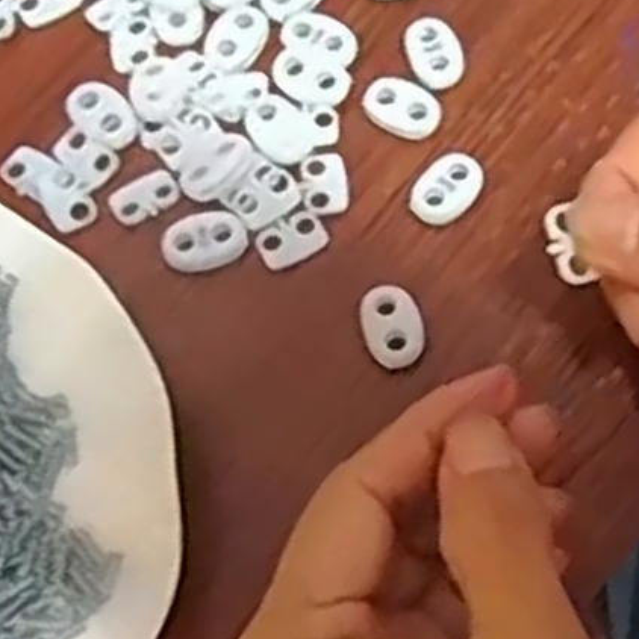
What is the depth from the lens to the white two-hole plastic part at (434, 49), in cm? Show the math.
Edge pixels: (434, 17), (434, 91)
Real size across the line of sight ~ 2.2 cm
Size in the image = 91 - 17 = 74 px
Focal length ~ 1170 px
Distance = focal length * real size / size in the image = 1170 * 2.2 / 74 = 34.8 cm
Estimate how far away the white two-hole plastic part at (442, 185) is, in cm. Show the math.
Edge pixels: (476, 159), (417, 218)
Real size across the line of sight ~ 2.3 cm
Size in the image = sqrt((476 - 417)**2 + (218 - 159)**2) = 83 px
Distance = focal length * real size / size in the image = 1170 * 2.3 / 83 = 32.4 cm
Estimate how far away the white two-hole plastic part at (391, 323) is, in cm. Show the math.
Edge pixels: (391, 285), (392, 372)
Real size across the line of sight ~ 2.3 cm
Size in the image = sqrt((392 - 391)**2 + (372 - 285)**2) = 87 px
Distance = focal length * real size / size in the image = 1170 * 2.3 / 87 = 30.9 cm
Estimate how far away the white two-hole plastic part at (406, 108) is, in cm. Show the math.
Edge pixels: (362, 108), (441, 108)
Real size across the line of sight ~ 2.3 cm
Size in the image = 441 - 362 = 79 px
Distance = focal length * real size / size in the image = 1170 * 2.3 / 79 = 34.1 cm
